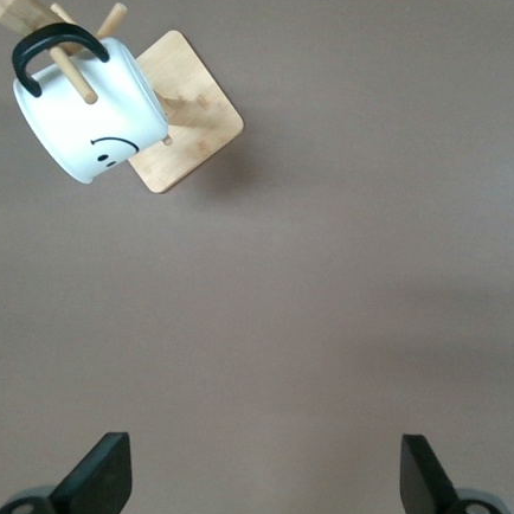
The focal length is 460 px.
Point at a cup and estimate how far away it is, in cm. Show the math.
Position in the image: (97, 135)
Edges: (29, 126), (137, 63)
Apparent size = sqrt((137 - 29)^2 + (126 - 63)^2) = 125 px
Actual size: about 9.2 cm
Distance = focal length * actual size / apparent size = 460 * 9.2 / 125 = 33.9 cm
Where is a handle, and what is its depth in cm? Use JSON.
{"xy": [52, 34], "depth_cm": 30.7}
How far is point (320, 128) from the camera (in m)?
0.621
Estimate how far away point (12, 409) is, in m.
0.704
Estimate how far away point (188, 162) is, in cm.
63.0
